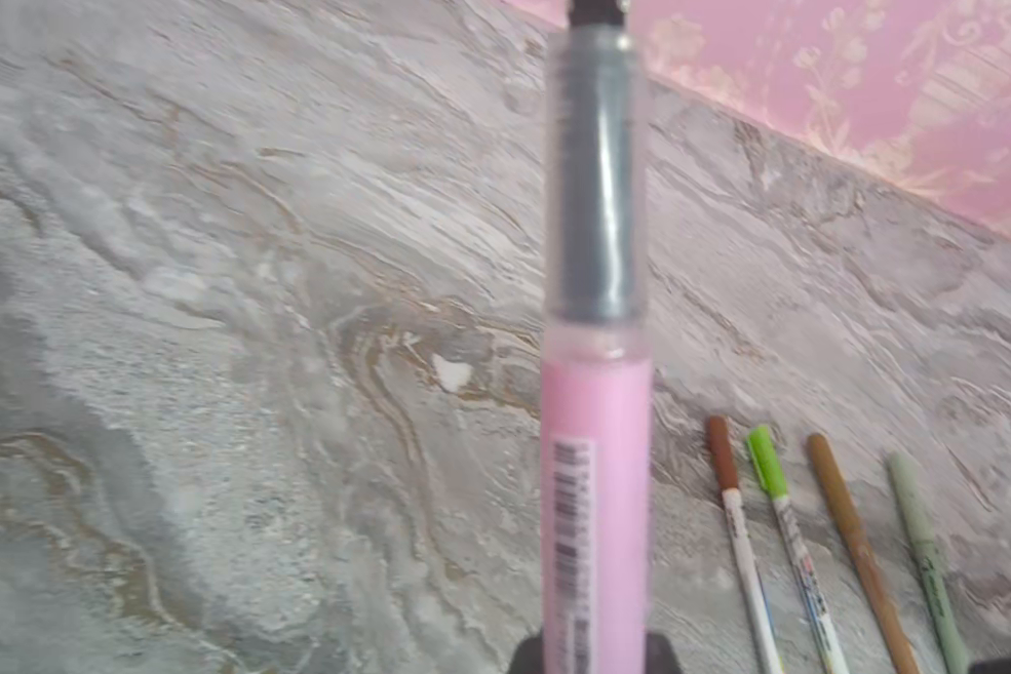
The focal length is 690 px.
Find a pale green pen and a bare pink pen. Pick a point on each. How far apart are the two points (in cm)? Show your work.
Pale green pen: pixel (924, 541), depth ≈ 44.6 cm
Bare pink pen: pixel (588, 451), depth ≈ 6.7 cm
Offset across the image ≈ 25.6 cm
Depth offset = 44.6 - 6.7 = 37.9 cm
Straight-line distance = √(offset across the image² + depth offset²) = √(25.6² + 37.9²) = 45.7 cm
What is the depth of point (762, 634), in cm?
35.3
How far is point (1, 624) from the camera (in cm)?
22.4
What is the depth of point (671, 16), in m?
0.604
